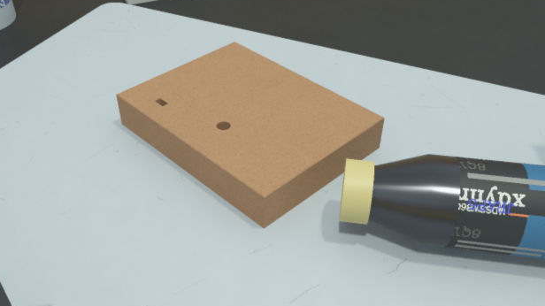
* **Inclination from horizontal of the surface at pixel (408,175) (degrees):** 24
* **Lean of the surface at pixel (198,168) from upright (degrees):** 0
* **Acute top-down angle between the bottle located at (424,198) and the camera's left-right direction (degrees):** 9
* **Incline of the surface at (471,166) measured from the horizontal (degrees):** 4
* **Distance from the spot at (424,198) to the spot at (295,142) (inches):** 3
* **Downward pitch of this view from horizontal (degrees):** 38
